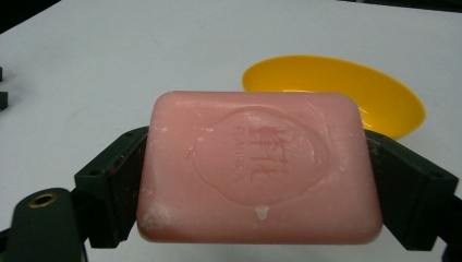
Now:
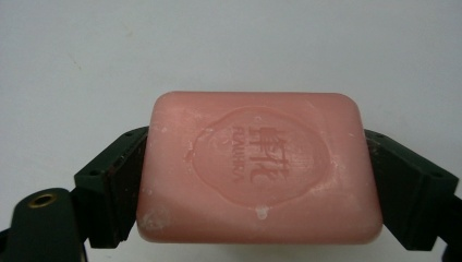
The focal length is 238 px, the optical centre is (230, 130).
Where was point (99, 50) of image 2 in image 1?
[176, 33]
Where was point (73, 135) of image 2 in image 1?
[148, 87]
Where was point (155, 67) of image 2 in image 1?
[221, 47]
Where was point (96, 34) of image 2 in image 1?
[174, 23]
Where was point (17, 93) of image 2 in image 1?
[106, 56]
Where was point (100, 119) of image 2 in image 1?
[172, 78]
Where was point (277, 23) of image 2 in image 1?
[327, 27]
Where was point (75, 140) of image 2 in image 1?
[149, 90]
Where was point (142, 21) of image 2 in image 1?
[213, 17]
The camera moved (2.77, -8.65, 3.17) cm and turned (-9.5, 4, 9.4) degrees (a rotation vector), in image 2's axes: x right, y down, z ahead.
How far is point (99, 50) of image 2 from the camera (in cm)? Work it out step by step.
In image 1: (176, 33)
Lens distortion: small
Without the rotation = (176, 33) rotated by (9.5, -4, -9.4) degrees = (132, -6)
Parallax in y = -6 - 50 = -56 px
Pixels from centre = -6 - 130 = -136 px
Depth = (focal length * move down - pixels from centre * move ahead) / parallax = (238 * (-8.65) - (-136) * 3.17) / (-56) = (-2058.7 - (-431.12)) / (-56) = -1627.58 / (-56) = 29.1 cm
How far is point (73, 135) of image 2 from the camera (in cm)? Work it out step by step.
In image 1: (148, 87)
Lens distortion: small
Without the rotation = (148, 87) rotated by (9.5, -4, -9.4) degrees = (115, 60)
Parallax in y = 60 - 135 = -75 px
Pixels from centre = 60 - 130 = -70 px
Depth = (focal length * move down - pixels from centre * move ahead) / parallax = (238 * (-8.65) - (-70) * 3.17) / (-75) = (-2058.7 - (-221.9)) / (-75) = -1836.8 / (-75) = 24.5 cm
